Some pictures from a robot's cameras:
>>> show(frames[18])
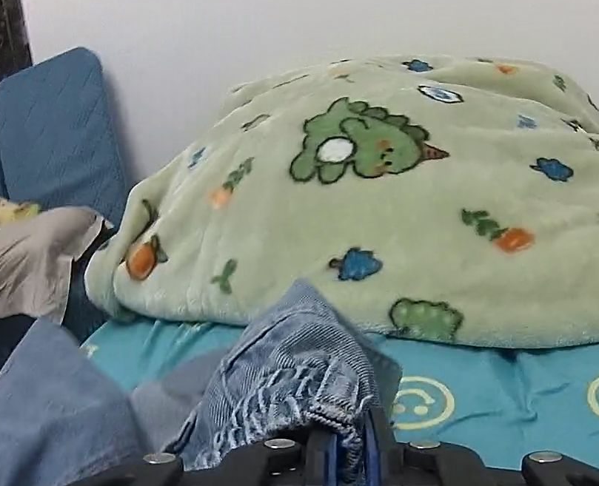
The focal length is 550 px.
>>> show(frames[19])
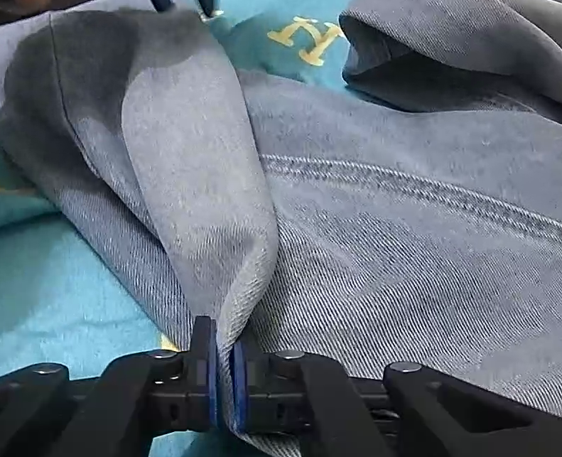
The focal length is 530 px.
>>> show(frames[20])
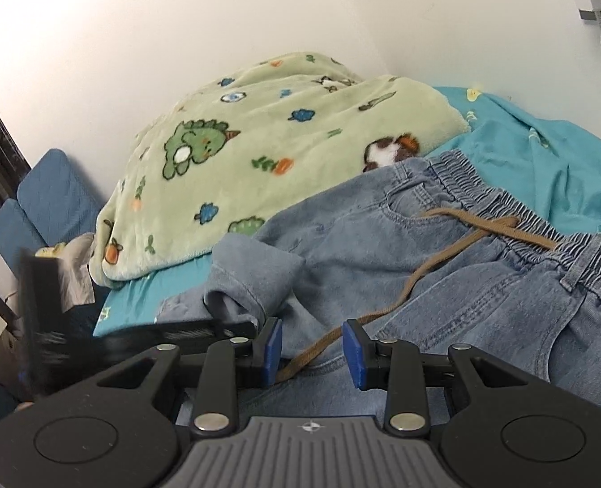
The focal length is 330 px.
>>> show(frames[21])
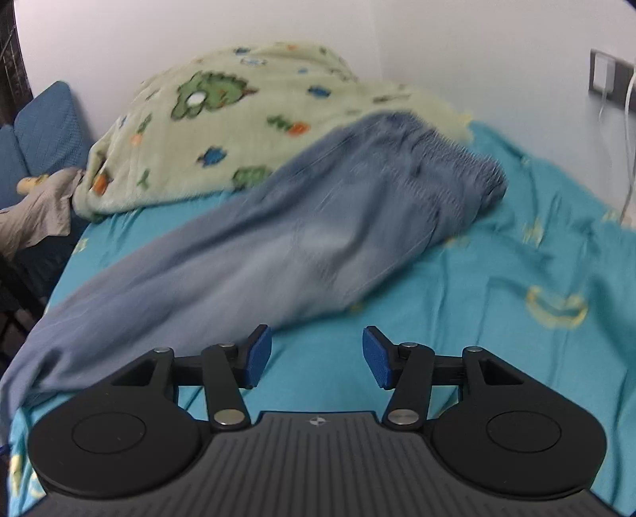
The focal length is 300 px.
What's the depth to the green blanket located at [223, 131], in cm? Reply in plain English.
Roughly 51.2 centimeters from the viewpoint.
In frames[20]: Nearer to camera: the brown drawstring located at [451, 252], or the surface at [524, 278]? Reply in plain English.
The surface at [524, 278] is closer to the camera.
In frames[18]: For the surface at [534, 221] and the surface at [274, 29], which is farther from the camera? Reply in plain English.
The surface at [274, 29] sits farther back.
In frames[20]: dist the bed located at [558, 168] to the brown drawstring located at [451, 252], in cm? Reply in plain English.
Somewhere around 16.8 centimeters.
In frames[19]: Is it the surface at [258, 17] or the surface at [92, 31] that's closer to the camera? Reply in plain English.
It looks like the surface at [92, 31] is nearer.
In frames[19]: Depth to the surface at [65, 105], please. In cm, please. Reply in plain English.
Approximately 21.3 centimeters.
